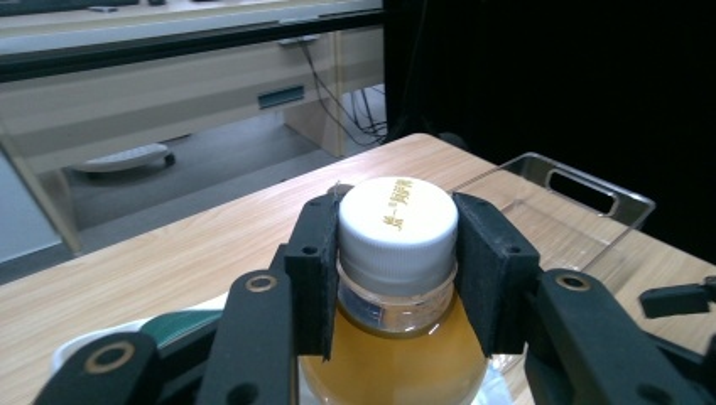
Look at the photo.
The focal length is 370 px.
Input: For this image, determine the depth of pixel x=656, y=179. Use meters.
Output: approx. 1.09 m
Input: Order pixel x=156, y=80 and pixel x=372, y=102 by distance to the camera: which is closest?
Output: pixel x=156, y=80
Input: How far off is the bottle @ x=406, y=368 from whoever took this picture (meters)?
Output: approx. 0.08 m
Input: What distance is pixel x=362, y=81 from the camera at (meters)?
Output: approx. 1.76 m
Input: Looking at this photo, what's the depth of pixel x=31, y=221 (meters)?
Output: approx. 1.20 m
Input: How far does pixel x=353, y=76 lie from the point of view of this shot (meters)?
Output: approx. 1.72 m
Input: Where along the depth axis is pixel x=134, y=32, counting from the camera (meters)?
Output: approx. 1.11 m
